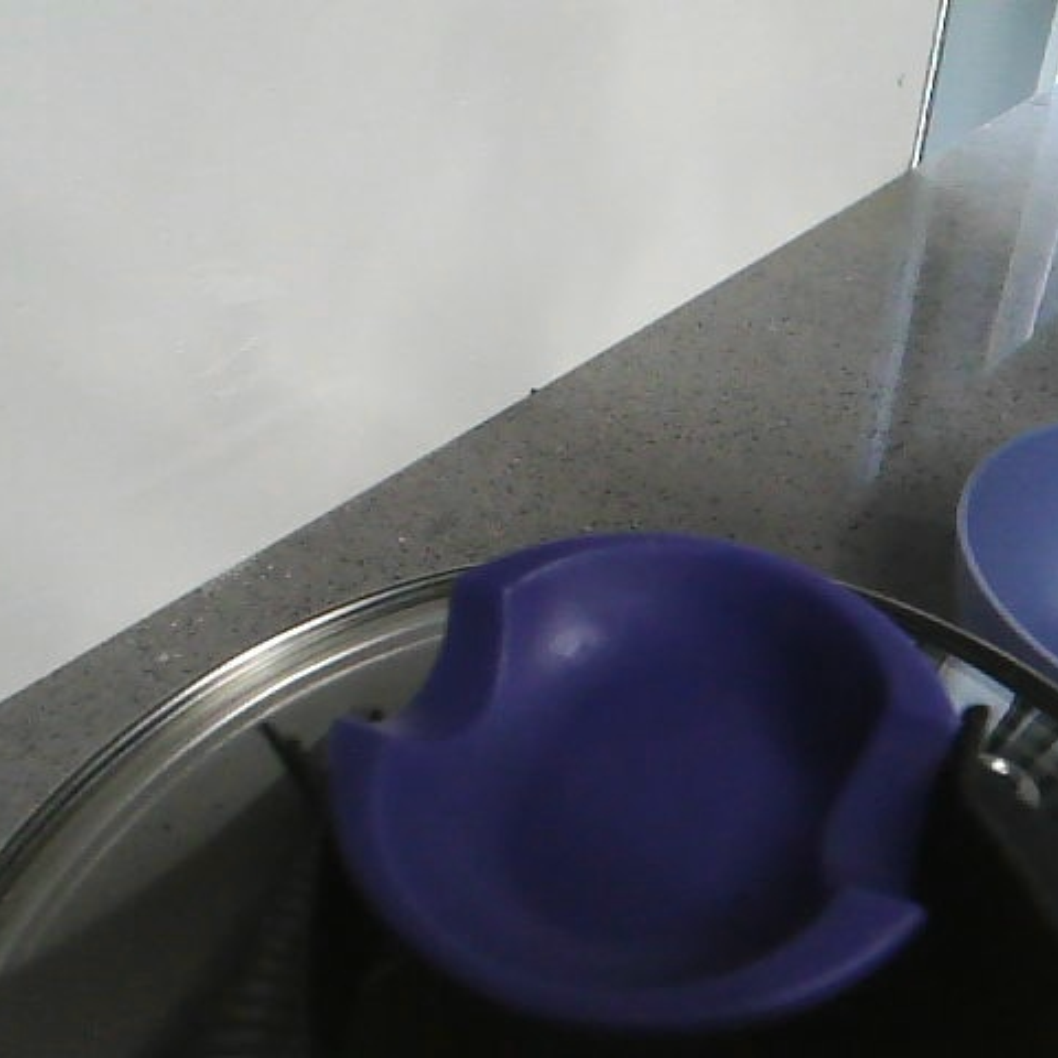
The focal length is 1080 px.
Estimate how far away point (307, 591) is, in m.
0.402
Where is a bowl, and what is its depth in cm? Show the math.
Position in the image: (642, 805)
Edges: (334, 729), (923, 828)
Size in pixels = sqrt((923 - 334)**2 + (828 - 729)**2) = 597 px
Physical size ~ 5.6 cm
Distance = focal length * physical size / size in pixels = 1080 * 5.6 / 597 = 10.1 cm
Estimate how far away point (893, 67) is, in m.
0.664
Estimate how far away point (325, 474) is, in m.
0.427
